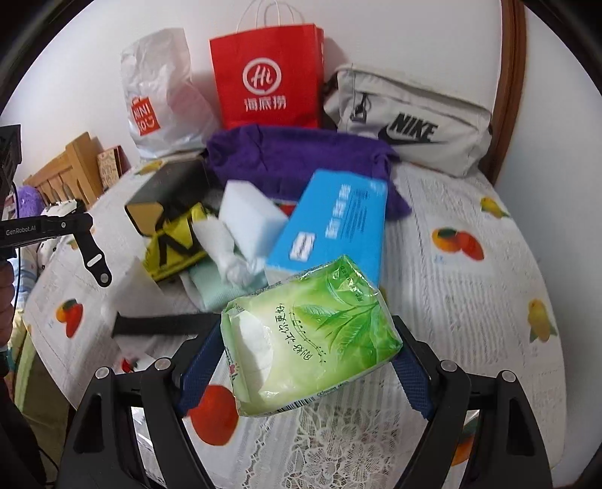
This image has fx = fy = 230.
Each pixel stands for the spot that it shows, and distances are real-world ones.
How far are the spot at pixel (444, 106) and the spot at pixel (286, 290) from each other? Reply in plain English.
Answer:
Roughly 46.2 cm in a straight line.
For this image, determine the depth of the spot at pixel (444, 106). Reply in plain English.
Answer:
That's 31.7 cm.
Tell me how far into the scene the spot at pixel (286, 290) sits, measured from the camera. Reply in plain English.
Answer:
It's 10.7 cm away.
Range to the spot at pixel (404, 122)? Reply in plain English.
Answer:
The camera is 34.9 cm from the spot at pixel (404, 122).
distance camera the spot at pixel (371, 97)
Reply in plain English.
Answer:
Depth: 35.0 cm.
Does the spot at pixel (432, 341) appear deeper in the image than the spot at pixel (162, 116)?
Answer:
No.
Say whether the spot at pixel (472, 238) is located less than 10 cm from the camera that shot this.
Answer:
No.
